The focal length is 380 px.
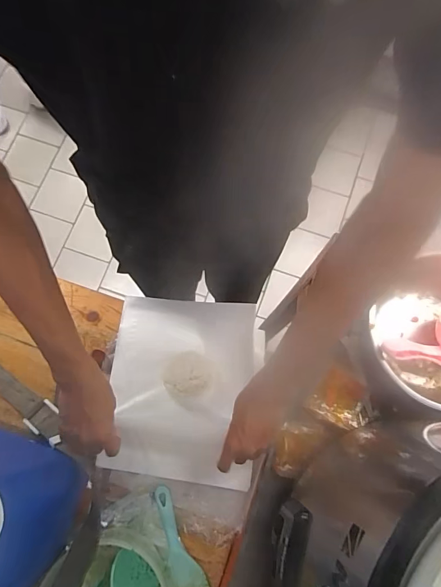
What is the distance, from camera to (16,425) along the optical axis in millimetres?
582

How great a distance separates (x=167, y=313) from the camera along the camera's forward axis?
2.151 feet

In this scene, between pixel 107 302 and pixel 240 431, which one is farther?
pixel 107 302

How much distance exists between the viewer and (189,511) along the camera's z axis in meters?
0.558

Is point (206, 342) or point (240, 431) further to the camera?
point (206, 342)

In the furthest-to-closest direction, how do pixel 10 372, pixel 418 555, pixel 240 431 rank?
pixel 10 372
pixel 240 431
pixel 418 555

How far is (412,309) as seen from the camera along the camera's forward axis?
25.57 inches

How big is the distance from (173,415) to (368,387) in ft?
1.023

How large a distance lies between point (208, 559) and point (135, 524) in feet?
0.408

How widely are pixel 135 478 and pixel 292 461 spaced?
0.829 feet

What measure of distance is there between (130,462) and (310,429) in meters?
0.291

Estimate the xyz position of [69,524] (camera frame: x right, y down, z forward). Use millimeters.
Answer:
(-229, 352, 531)

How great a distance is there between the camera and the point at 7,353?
63.1 centimetres

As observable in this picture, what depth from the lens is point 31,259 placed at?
41.5 cm

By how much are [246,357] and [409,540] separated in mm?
361

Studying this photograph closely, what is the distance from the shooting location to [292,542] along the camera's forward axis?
0.399 m

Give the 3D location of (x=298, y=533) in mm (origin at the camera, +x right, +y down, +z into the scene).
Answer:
(86, 266, 401)

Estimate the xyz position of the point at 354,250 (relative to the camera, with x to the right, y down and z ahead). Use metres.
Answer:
(0.140, -0.043, 0.416)

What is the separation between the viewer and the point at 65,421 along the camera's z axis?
1.610ft

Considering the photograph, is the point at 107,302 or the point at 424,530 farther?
the point at 107,302

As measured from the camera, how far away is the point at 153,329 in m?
0.646

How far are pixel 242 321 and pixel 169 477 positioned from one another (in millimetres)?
279

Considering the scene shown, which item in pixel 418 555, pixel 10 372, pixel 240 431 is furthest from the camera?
pixel 10 372
